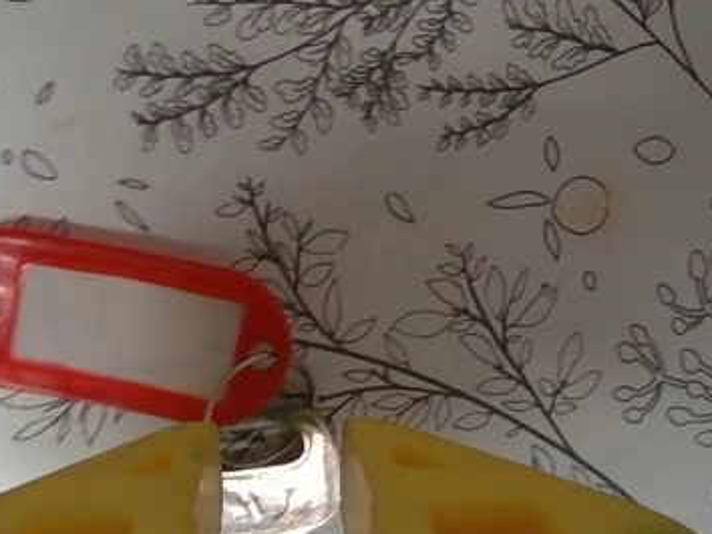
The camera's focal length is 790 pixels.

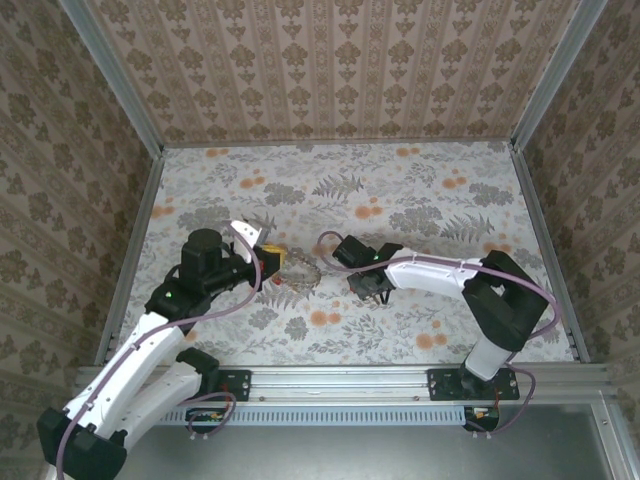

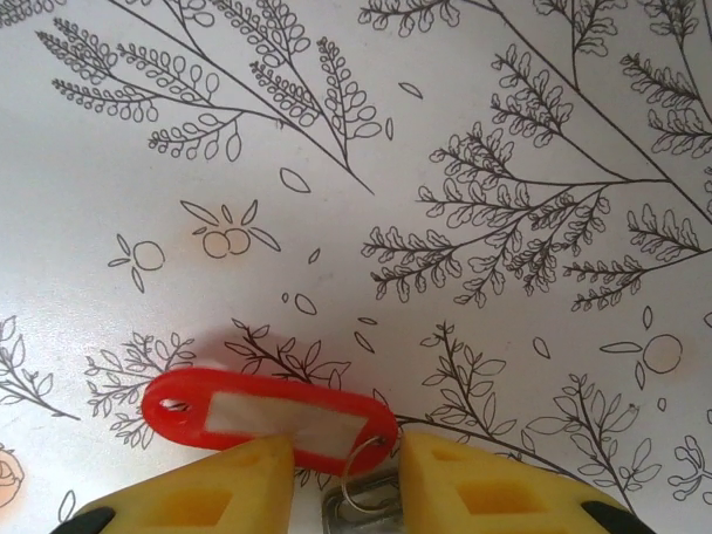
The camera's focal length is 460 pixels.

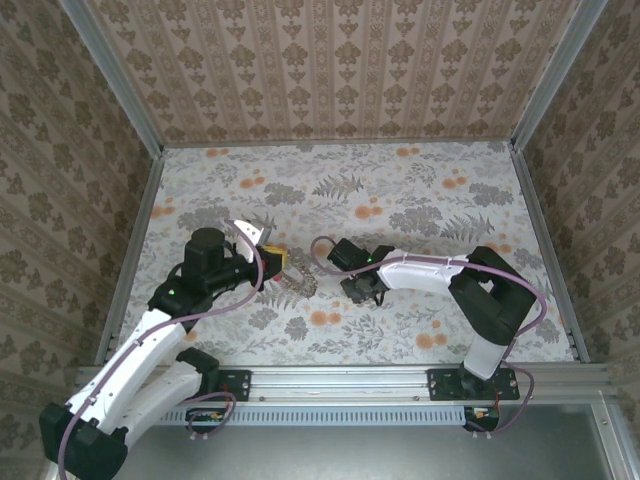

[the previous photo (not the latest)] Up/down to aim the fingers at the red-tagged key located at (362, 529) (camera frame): Down.
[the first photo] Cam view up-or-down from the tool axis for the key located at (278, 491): Down.
